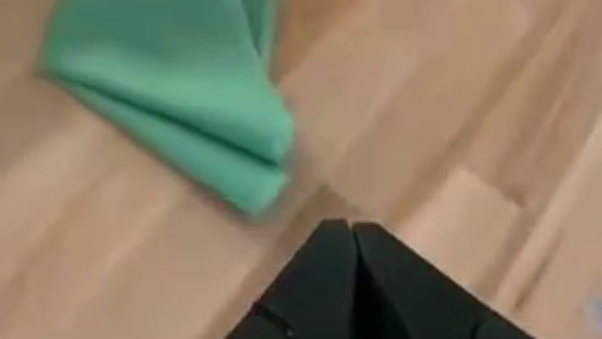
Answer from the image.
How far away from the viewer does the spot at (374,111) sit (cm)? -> Approximately 32.6 centimetres.
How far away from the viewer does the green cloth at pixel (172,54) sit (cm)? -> Approximately 30.6 centimetres.
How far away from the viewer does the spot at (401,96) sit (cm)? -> Approximately 33.2 centimetres.
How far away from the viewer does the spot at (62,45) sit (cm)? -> Approximately 30.1 centimetres.
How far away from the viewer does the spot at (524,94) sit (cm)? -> Approximately 34.6 centimetres.
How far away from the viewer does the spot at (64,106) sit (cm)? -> Approximately 29.7 centimetres.
